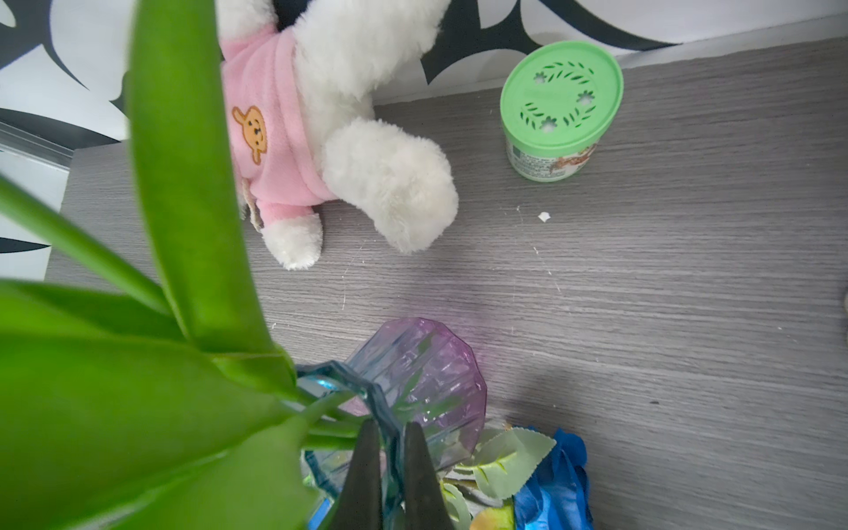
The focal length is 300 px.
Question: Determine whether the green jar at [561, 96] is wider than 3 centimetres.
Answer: Yes.

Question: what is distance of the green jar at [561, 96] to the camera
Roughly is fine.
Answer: 18 centimetres.

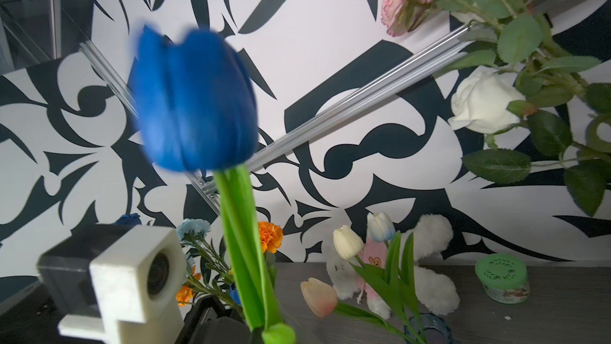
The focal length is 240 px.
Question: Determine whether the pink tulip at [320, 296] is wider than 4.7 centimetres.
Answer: No.

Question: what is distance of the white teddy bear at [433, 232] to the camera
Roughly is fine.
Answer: 47 centimetres.

